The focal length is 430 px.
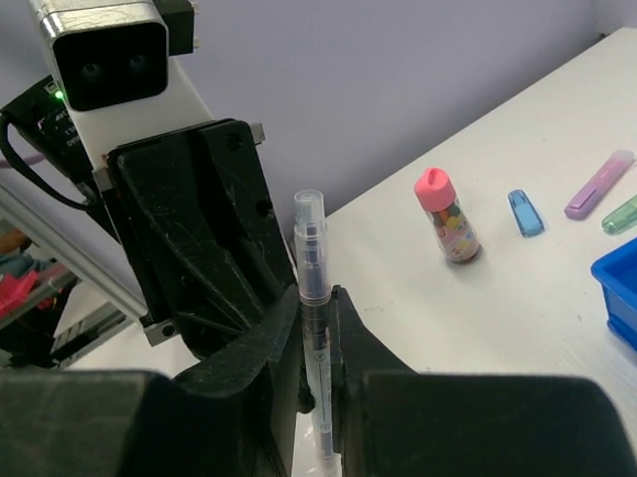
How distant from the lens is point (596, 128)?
591 mm

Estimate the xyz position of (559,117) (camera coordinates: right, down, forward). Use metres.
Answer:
(0.373, -0.188, 0.652)

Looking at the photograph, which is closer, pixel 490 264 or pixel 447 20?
pixel 490 264

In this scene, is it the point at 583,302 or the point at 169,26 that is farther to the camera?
the point at 583,302

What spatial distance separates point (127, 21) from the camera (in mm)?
157

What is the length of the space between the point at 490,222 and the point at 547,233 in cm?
7.8

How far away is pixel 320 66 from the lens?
0.70 meters

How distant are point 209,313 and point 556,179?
530 mm

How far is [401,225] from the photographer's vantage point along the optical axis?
66.1 centimetres

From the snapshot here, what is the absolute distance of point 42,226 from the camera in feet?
2.27

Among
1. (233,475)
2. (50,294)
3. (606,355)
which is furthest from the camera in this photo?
(50,294)

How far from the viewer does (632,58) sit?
664 mm

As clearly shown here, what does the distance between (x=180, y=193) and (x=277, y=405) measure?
112 mm

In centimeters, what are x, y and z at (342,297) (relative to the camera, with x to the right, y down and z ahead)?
(0.7, 1.8, 13.0)

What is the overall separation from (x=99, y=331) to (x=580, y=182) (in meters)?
0.96

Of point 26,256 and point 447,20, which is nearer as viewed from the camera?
point 447,20

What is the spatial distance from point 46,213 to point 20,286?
2.444 ft

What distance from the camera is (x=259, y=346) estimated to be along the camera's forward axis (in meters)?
0.09

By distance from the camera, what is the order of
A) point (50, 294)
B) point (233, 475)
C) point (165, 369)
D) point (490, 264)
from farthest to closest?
point (50, 294), point (165, 369), point (490, 264), point (233, 475)

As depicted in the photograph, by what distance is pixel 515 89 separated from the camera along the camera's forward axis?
811 millimetres

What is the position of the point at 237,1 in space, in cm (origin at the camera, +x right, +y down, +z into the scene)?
(-11.7, -34.3, 62.6)

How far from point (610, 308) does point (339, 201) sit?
1.715ft

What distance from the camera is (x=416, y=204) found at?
678 millimetres
